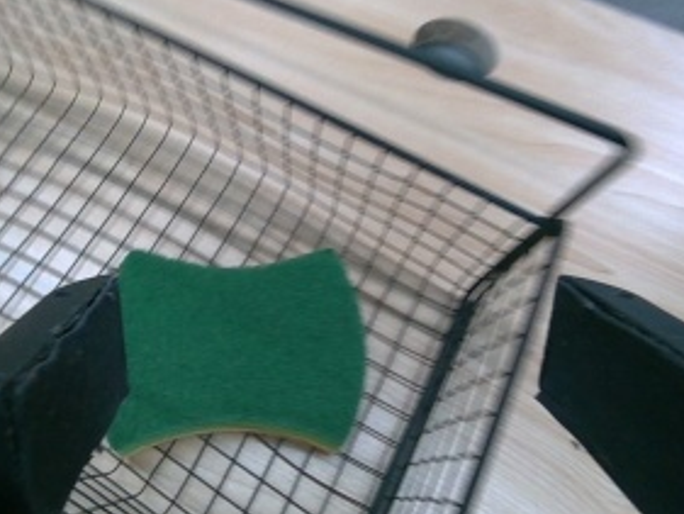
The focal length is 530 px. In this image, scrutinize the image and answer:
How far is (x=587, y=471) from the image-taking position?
0.220 m

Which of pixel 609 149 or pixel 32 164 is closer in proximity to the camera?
pixel 32 164

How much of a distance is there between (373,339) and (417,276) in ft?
0.123

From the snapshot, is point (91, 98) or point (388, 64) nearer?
point (91, 98)

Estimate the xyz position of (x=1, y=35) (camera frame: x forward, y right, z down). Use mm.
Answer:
(267, -183, -119)

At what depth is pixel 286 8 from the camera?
14.1 centimetres

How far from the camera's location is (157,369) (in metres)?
0.197

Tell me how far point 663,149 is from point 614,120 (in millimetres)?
29

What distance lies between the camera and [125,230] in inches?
9.21

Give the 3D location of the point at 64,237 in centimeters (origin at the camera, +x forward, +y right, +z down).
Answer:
(22.8, -12.6, -0.9)

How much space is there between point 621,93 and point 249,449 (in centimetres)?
27.7

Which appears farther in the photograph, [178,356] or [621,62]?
[621,62]

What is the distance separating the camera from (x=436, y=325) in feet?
0.773

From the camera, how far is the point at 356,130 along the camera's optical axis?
0.182 meters

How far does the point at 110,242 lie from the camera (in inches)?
9.06

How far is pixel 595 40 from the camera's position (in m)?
0.330

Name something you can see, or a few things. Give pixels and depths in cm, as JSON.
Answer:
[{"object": "small dark round disc", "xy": [453, 42], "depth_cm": 32.0}, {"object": "green scouring sponge", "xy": [242, 347], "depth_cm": 20.5}]

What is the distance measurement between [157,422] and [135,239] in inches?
3.36
